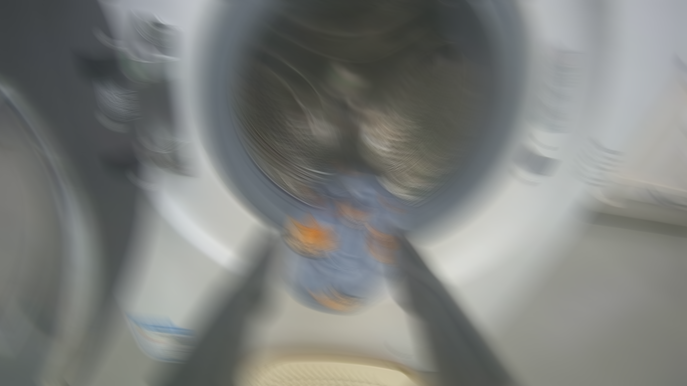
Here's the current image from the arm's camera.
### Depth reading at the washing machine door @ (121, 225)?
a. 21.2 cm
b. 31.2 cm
a

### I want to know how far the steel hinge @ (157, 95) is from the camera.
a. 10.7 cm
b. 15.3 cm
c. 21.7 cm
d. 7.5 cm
c

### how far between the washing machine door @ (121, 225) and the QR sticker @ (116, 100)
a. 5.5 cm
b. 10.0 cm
b

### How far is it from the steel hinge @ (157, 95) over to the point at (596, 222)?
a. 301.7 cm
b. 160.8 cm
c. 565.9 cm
b

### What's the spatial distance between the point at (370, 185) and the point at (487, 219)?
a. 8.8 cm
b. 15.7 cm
b

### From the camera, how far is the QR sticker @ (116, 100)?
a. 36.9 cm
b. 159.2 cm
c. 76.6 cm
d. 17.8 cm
d

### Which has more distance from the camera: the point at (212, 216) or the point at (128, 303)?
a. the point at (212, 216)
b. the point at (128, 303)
b

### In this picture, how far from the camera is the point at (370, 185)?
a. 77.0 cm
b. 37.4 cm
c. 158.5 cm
b

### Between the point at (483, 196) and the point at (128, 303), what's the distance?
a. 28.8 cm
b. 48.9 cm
b

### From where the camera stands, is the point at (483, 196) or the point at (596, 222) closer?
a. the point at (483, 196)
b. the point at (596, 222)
a

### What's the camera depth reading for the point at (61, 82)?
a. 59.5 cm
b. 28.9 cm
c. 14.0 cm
c

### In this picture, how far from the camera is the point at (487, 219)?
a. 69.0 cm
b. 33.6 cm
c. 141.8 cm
b

